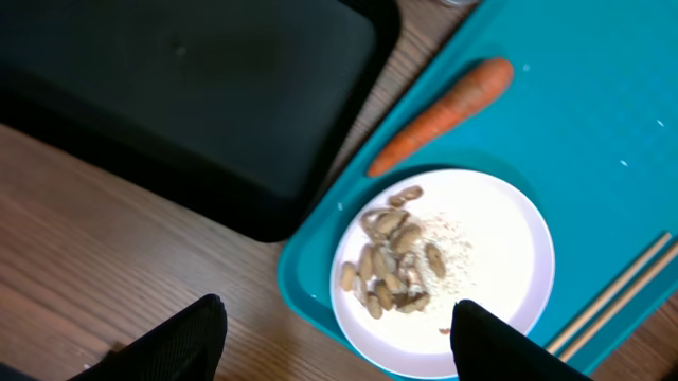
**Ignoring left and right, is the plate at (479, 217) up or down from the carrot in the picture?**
down

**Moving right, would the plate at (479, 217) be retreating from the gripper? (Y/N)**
Y

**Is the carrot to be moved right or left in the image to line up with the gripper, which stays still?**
left

